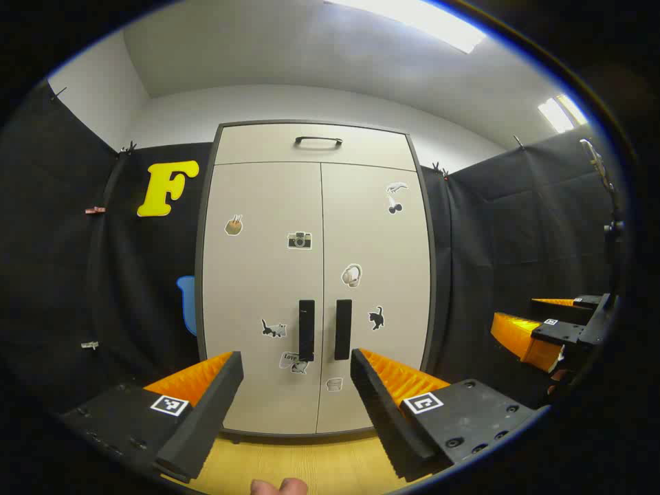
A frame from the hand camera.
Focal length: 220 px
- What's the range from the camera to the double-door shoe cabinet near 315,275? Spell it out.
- forty-four centimetres
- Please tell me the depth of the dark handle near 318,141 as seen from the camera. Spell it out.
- fifty-one centimetres
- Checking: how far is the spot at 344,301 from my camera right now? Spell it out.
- forty-one centimetres
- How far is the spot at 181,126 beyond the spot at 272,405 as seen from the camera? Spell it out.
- seventy-three centimetres
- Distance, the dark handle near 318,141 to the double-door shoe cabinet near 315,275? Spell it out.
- thirty-eight centimetres
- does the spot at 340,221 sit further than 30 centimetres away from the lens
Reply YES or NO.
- YES
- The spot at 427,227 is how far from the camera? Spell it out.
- fifty centimetres
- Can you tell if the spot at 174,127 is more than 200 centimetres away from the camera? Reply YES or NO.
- NO
